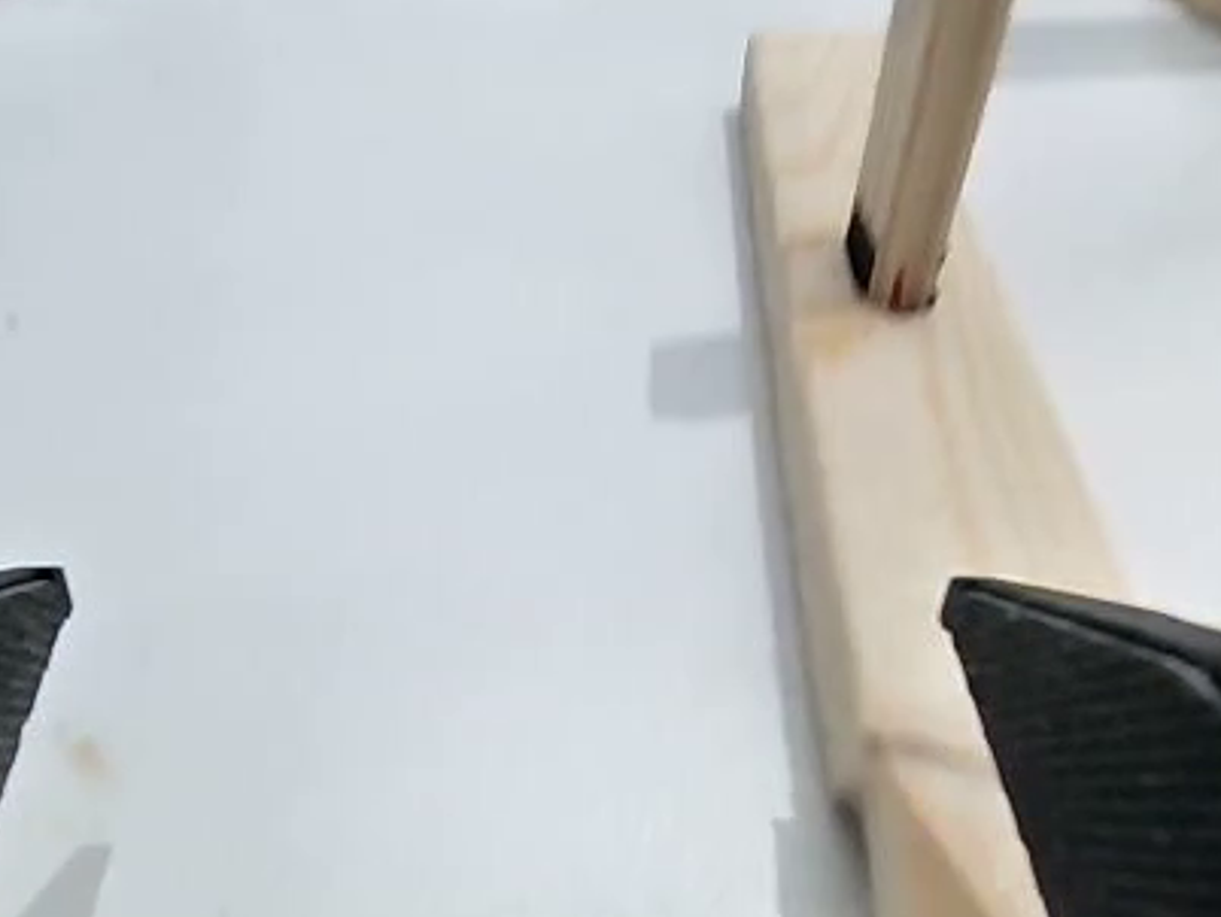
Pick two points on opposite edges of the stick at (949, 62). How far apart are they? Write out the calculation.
True size ≈ 1.7 cm
Opposite edges: (888, 50), (992, 71)
Size in the image = √((992 - 888)² + (71 - 50)²) = 106 px
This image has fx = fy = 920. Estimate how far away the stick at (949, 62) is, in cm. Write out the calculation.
Distance from the camera = focal length · true size / size in the image = 920 · 1.7 / 106 = 14.8 cm
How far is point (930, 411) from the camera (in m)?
0.160
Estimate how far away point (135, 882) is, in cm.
13.5
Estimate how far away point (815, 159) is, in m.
0.212
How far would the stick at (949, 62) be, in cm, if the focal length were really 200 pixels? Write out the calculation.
Distance from the camera = focal length · true size / size in the image = 200 · 1.7 / 106 = 3.2 cm
